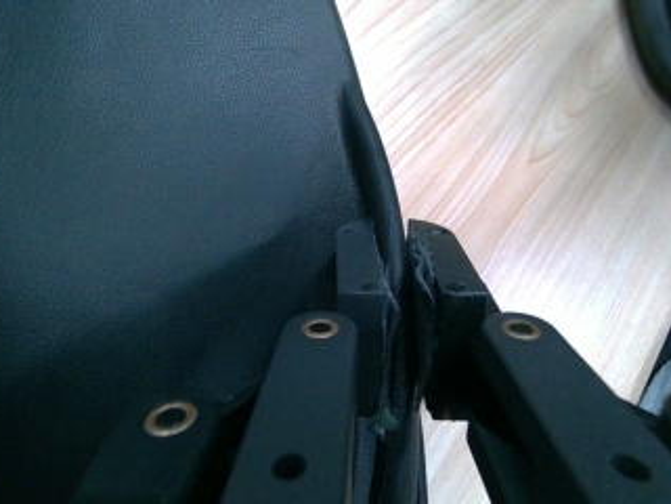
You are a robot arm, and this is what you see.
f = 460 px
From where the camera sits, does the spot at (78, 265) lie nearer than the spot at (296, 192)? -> Yes.
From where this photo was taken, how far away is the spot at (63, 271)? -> It's roughly 11.2cm from the lens.
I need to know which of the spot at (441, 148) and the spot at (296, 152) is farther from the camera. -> The spot at (441, 148).
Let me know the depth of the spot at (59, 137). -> Approximately 11.8cm.
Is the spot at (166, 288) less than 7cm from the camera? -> No.
